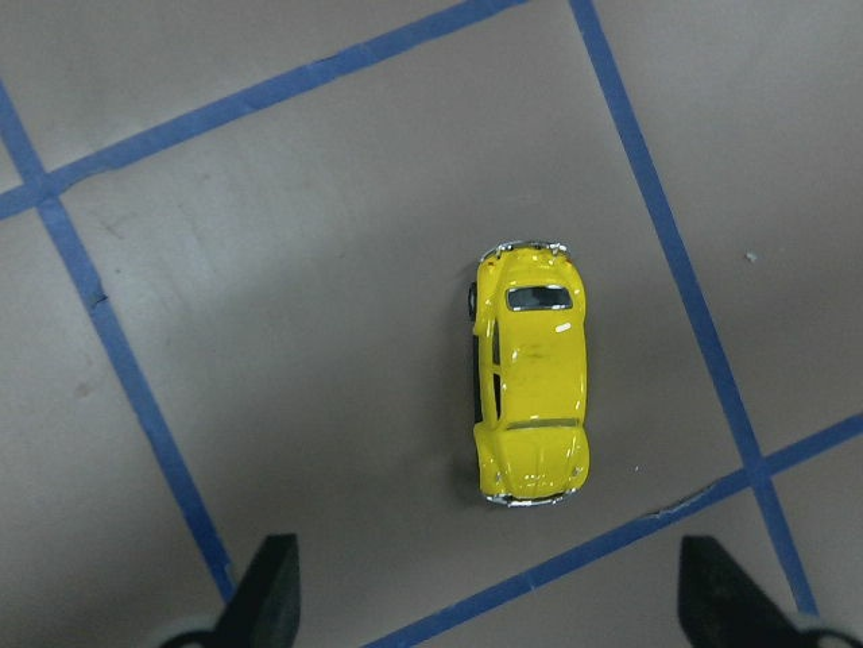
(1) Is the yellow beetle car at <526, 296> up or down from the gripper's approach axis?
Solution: You'd move up.
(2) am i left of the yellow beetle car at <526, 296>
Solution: yes
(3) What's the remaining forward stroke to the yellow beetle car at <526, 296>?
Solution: 0.087 metres along the approach axis.
